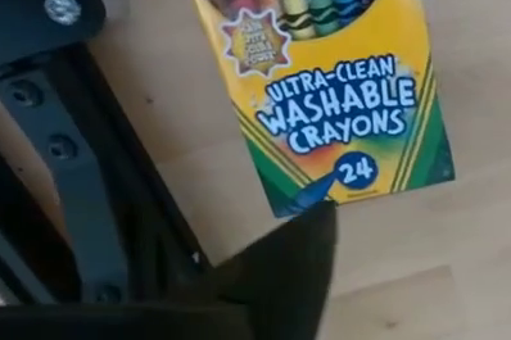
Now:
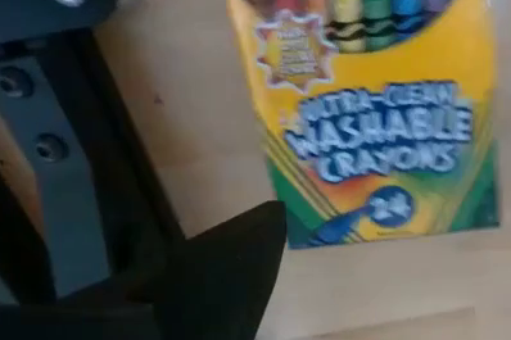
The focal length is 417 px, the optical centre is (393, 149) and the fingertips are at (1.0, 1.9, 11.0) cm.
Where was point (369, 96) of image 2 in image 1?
[324, 75]
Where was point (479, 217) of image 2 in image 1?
[435, 173]
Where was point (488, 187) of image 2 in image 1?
[438, 145]
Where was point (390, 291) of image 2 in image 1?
[374, 255]
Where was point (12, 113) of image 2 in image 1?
[26, 120]
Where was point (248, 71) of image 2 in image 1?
[220, 64]
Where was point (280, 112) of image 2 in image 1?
[251, 96]
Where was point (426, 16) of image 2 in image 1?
[362, 1]
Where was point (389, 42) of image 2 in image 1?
[334, 27]
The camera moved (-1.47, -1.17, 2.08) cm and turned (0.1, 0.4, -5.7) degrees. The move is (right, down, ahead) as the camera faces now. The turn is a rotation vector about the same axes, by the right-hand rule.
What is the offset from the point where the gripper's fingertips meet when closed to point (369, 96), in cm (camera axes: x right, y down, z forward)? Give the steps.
Same point in image 1: (324, 75)
Lens distortion: small
Corrected for the turn = (324, 75) rotated by (-0.1, -0.4, 5.7) degrees = (329, 69)
Disparity in x = 329 - 369 = -40 px
Pixels from centre = 329 - 393 = -64 px
Depth = (focal length * move right - pixels from centre * move ahead) / disparity = (417 * (-1.47) - (-64) * 2.08) / (-40) = (-612.99 - (-133.12)) / (-40) = -479.87 / (-40) = 12.0 cm
Right of the camera = (x - centre x) * depth / focal length = (369 - 393) * 12.0 / 417 = -0.7 cm
Down from the camera = (y - centre y) * depth / focal length = (96 - 149) * 12.0 / 417 = -1.5 cm
From the fingertips = (right, down, depth) - fingertips = (-0.7, -1.5, 12.0) - (1.0, 1.9, 11.0) = (-1.7, -3.4, 1.0) cm
Between the fingers? no
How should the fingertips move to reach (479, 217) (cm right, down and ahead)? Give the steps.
Same point in image 1: (435, 173)
Lens distortion: small
Corrected for the turn = (435, 173) rotated by (-0.1, -0.4, 5.7) degrees = (429, 178)
Disparity in x = 429 - 479 = -50 px
Pixels from centre = 429 - 393 = 36 px
Depth = (focal length * move right - pixels from centre * move ahead) / disparity = (417 * (-1.47) - 36 * 2.08) / (-50) = (-612.99 - 74.88) / (-50) = -687.87 / (-50) = 13.8 cm
Right of the camera = (x - centre x) * depth / focal length = (479 - 393) * 13.8 / 417 = 2.8 cm
Down from the camera = (y - centre y) * depth / focal length = (217 - 149) * 13.8 / 417 = 2.3 cm
From the fingertips = (right, down, depth) - fingertips = (2.8, 2.3, 13.8) - (1.0, 1.9, 11.0) = (1.8, 0.4, 2.8) cm
Between the fingers? no
